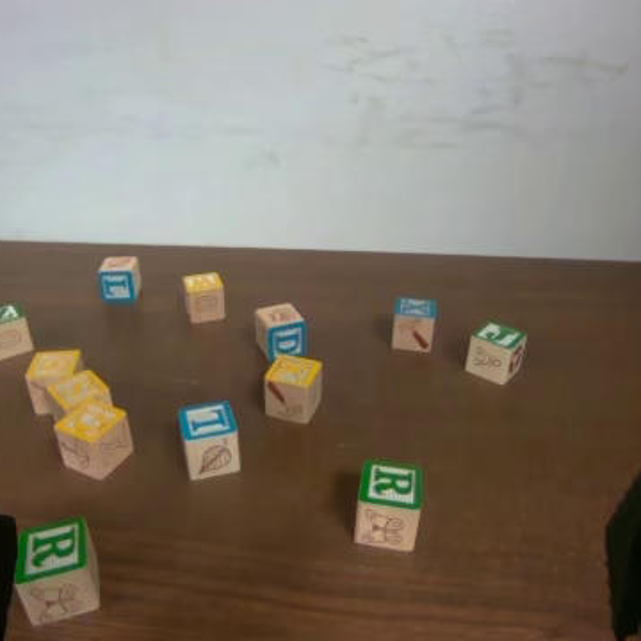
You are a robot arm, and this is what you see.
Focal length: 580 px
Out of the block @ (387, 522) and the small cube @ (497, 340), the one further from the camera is the small cube.
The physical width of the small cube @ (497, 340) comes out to 35 millimetres.
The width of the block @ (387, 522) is 30 millimetres.
